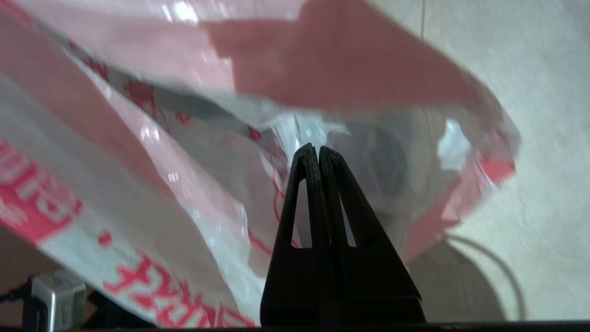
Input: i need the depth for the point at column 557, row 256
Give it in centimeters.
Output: 39.2
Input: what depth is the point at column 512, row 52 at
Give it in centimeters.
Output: 39.3
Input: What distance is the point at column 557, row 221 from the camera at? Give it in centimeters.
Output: 38.9
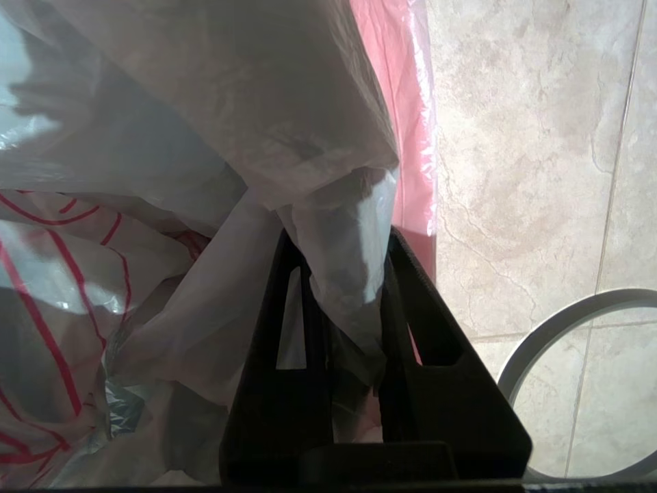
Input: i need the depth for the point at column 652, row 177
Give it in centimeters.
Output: 42.2
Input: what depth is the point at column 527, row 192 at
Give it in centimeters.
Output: 40.9
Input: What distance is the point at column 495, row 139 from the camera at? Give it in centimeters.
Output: 39.1
